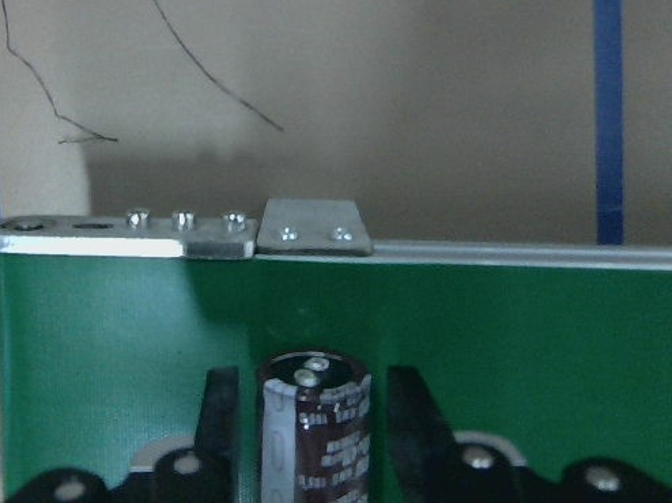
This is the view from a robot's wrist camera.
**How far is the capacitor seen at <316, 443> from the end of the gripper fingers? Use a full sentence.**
The straight-line distance between the gripper tips and the capacitor seen at <316, 443> is 1.3 cm.

